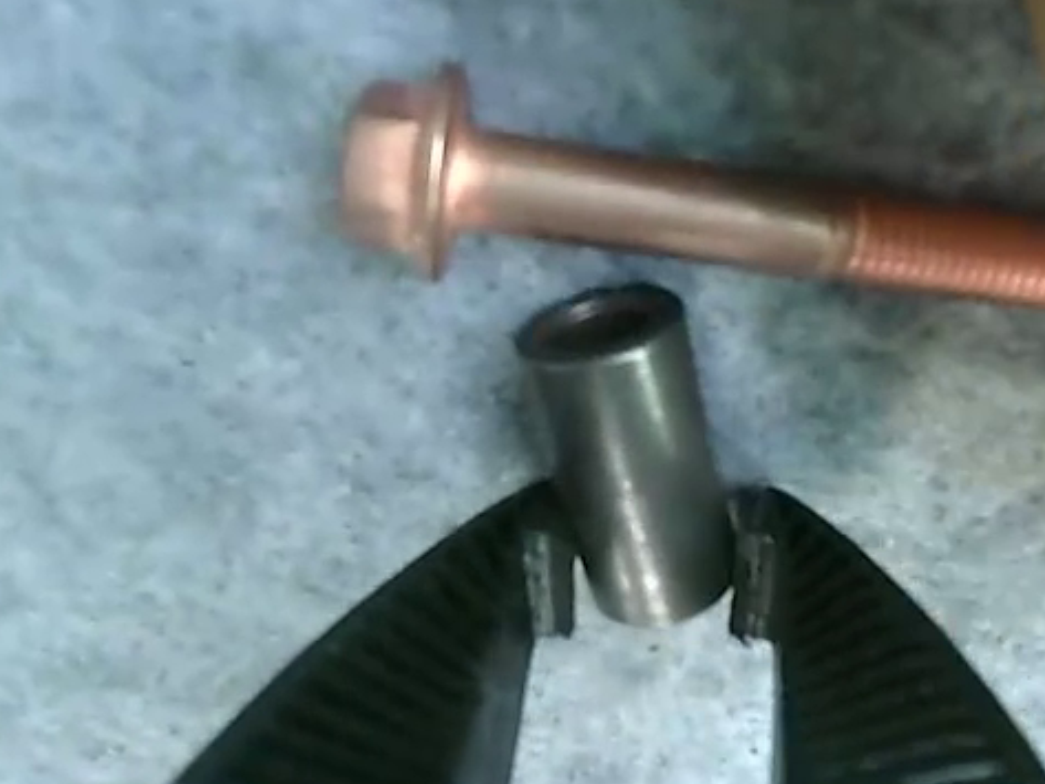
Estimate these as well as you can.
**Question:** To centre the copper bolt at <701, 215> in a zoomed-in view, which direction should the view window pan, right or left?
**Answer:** Right

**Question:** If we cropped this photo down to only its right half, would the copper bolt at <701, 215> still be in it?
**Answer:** Yes

